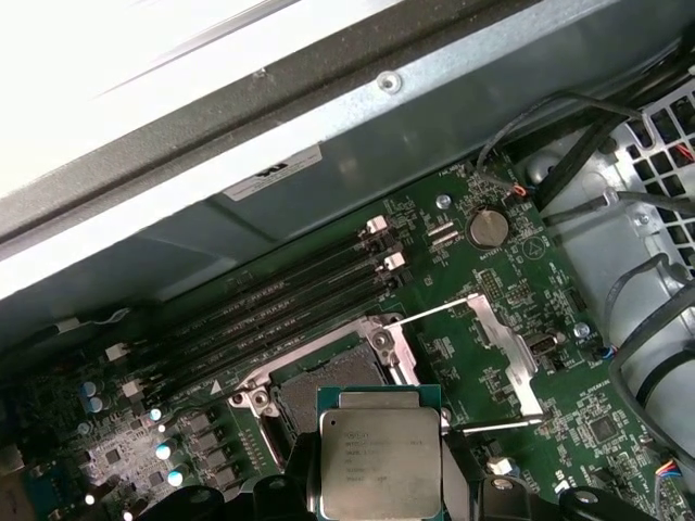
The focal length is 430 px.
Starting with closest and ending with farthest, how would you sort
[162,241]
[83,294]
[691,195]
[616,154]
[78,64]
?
[162,241]
[83,294]
[691,195]
[616,154]
[78,64]

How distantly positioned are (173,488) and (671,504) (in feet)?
0.865

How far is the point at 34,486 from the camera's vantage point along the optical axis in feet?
0.718

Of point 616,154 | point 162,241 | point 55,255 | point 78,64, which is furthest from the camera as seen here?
point 78,64

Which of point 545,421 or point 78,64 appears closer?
point 545,421

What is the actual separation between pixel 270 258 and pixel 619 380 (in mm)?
189

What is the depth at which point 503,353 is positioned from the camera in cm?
22.9

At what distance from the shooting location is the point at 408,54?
85mm

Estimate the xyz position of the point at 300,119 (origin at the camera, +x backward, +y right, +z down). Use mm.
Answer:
(-84, -9, -29)

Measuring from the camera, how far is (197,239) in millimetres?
156

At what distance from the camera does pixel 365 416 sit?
0.151 meters

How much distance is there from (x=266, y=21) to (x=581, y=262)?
0.238m

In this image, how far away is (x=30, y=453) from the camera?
21.2 centimetres

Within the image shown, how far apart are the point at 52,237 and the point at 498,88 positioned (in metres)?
0.139

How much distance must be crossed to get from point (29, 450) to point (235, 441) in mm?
100

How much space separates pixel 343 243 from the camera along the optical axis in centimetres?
23.0

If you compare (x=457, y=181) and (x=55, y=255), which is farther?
(x=457, y=181)

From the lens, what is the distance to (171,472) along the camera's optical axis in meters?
0.220

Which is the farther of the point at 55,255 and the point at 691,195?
the point at 691,195

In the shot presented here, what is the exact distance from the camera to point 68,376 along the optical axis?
0.232m

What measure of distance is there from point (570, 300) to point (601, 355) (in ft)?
0.106

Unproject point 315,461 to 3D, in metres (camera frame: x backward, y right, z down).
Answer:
(-0.137, -0.010, 0.063)

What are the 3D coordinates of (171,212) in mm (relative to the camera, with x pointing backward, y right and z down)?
(-86, -35, -11)
